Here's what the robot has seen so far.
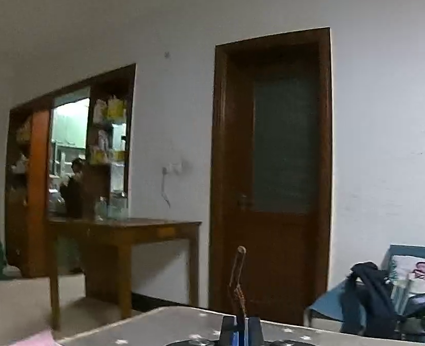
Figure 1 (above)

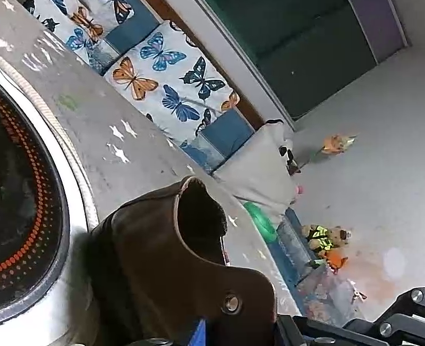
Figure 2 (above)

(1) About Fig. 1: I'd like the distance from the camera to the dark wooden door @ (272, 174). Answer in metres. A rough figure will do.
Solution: 2.7 m.
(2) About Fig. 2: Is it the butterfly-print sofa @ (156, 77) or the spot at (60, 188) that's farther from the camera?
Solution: The butterfly-print sofa @ (156, 77).
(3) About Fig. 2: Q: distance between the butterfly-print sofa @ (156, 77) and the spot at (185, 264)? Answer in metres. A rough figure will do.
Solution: 1.7 m.
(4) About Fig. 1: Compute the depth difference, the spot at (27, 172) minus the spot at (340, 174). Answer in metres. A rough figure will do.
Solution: 1.9 m.
